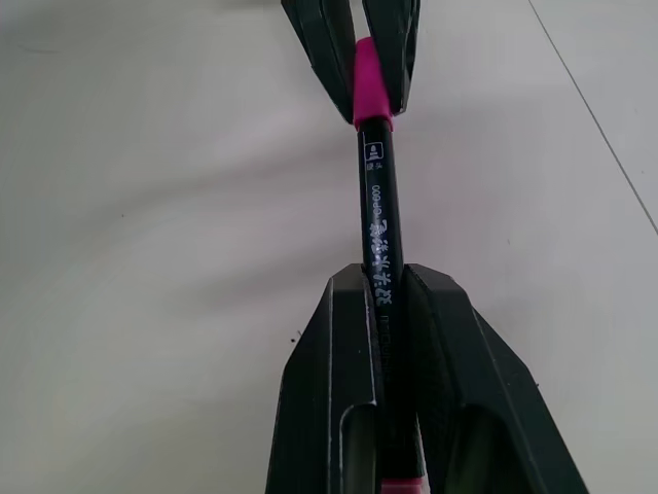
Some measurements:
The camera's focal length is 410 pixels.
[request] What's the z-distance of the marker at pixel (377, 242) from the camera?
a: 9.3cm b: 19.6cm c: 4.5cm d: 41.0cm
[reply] a
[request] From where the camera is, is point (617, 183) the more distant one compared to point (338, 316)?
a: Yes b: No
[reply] a
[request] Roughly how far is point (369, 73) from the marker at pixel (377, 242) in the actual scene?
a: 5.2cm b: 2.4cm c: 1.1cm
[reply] a
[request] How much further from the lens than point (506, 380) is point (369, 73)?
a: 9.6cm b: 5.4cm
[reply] b
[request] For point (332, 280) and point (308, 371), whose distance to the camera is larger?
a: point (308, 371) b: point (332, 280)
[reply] b
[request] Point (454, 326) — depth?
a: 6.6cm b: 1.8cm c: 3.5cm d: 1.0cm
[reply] a
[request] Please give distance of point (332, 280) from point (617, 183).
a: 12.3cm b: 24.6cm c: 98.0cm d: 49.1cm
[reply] b
